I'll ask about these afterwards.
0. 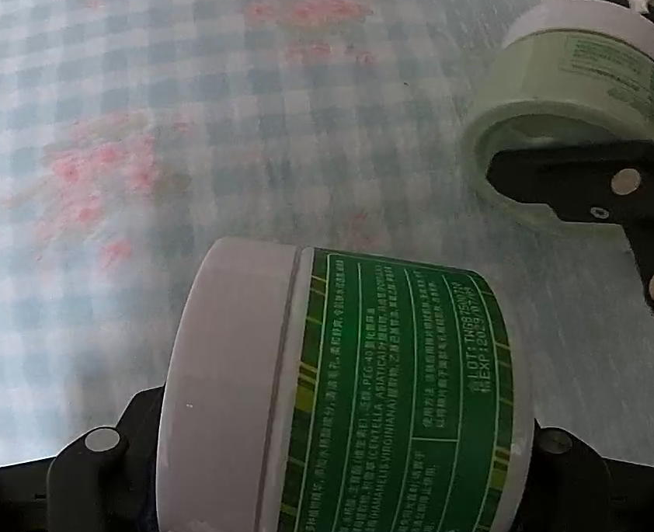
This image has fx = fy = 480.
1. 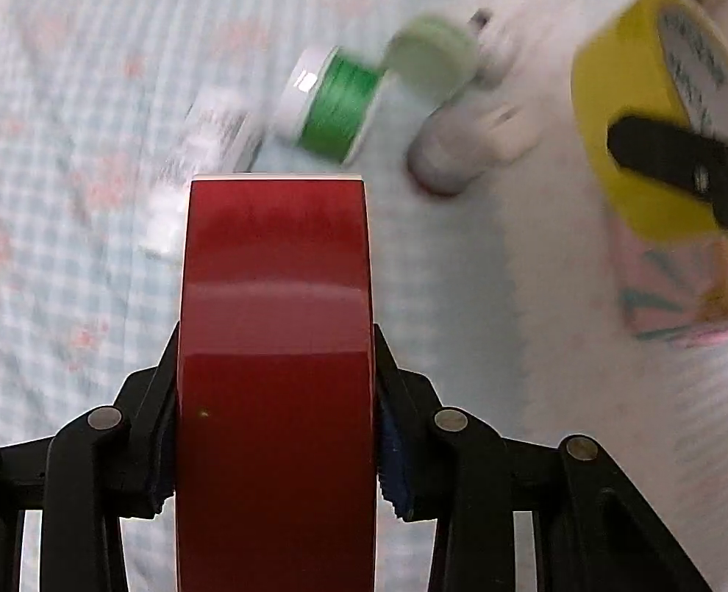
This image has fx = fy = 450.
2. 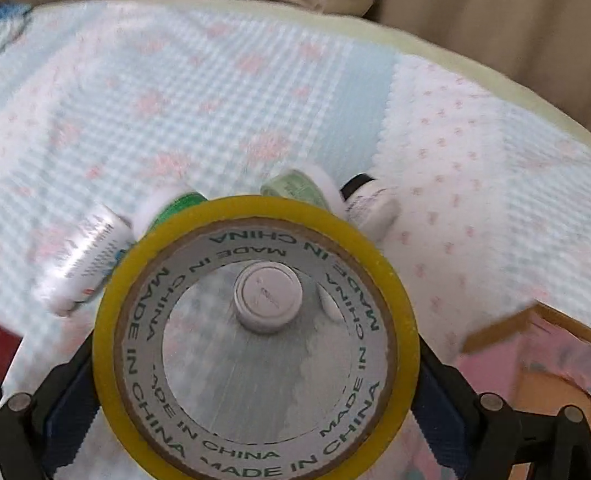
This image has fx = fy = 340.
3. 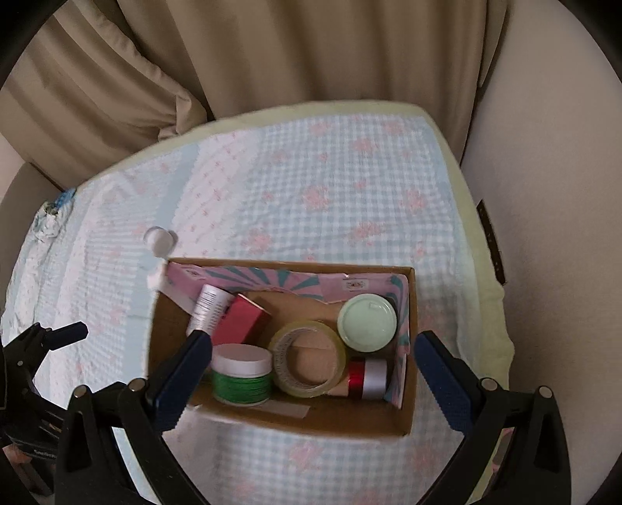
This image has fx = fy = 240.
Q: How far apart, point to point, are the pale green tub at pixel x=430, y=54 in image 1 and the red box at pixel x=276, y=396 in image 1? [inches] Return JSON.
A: {"estimate_in": 12.1}
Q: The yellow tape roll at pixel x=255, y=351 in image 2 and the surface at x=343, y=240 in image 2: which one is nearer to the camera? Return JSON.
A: {"estimate": "surface at x=343, y=240 in image 2"}
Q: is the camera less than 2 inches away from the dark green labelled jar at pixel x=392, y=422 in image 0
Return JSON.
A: {"estimate": false}
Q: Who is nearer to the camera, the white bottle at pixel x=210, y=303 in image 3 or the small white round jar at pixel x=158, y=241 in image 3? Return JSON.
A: {"estimate": "white bottle"}
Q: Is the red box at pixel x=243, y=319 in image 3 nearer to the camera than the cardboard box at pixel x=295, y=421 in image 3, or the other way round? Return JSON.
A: {"estimate": "cardboard box"}
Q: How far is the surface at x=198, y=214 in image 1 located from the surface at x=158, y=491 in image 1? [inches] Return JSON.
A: {"estimate_in": 2.4}
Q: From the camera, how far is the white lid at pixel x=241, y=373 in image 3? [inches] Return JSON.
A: {"estimate_in": 8.3}
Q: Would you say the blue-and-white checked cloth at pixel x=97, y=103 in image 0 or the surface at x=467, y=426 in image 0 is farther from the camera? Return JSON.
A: {"estimate": "blue-and-white checked cloth at pixel x=97, y=103 in image 0"}
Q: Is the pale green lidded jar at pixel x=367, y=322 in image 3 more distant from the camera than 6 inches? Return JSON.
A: {"estimate": true}
